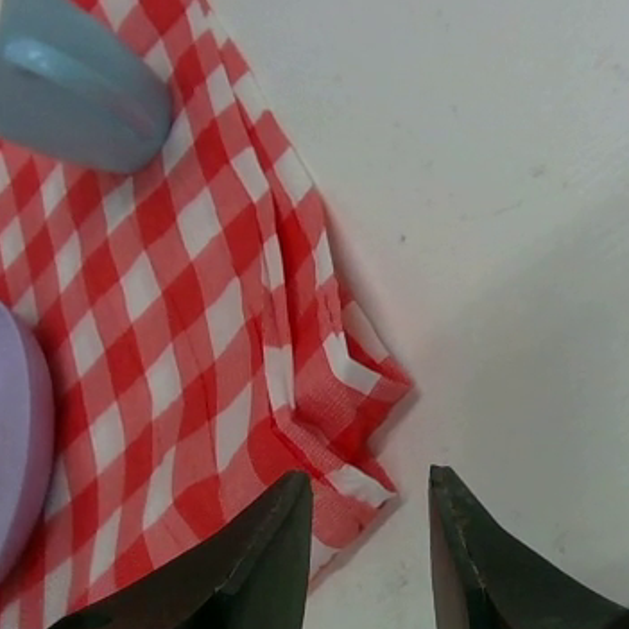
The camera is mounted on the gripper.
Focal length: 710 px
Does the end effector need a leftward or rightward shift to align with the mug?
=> For the mug, it's left.
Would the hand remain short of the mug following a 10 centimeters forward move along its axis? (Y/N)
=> Y
